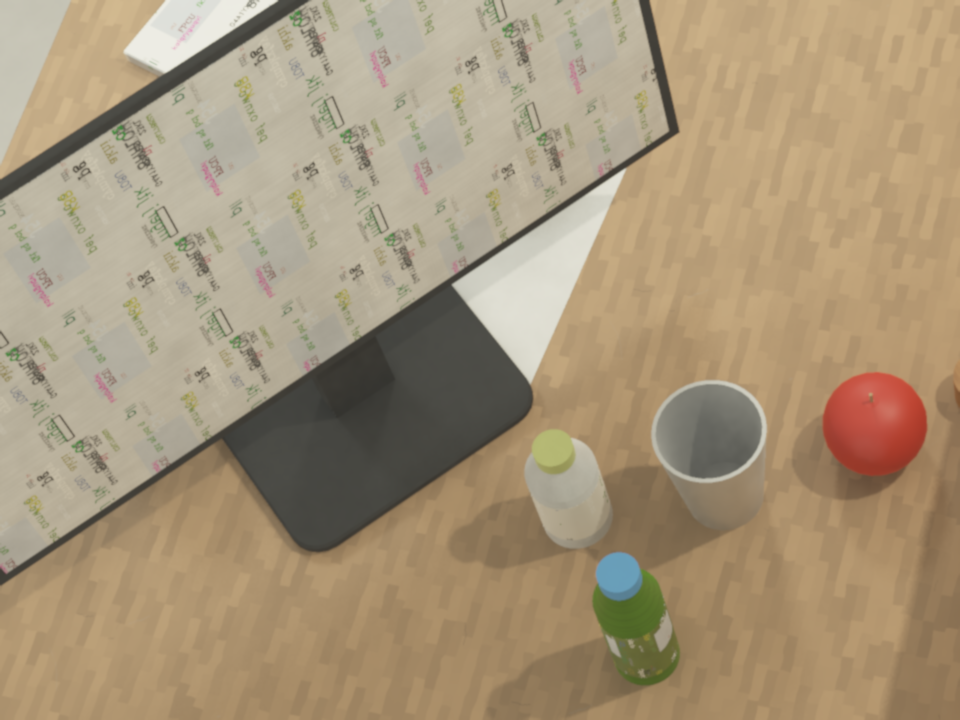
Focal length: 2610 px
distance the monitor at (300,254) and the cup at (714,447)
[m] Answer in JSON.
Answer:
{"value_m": 0.35}
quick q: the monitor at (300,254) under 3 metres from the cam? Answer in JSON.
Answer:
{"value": true}
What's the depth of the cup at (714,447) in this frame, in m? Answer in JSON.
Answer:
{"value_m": 1.95}
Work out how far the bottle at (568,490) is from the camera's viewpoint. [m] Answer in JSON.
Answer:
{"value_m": 1.88}
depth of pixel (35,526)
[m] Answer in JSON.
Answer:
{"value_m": 1.90}
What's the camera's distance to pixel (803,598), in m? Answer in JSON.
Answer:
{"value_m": 1.90}
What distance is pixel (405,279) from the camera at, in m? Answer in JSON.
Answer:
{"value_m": 1.94}
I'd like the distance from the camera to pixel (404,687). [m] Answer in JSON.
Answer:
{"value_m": 1.93}
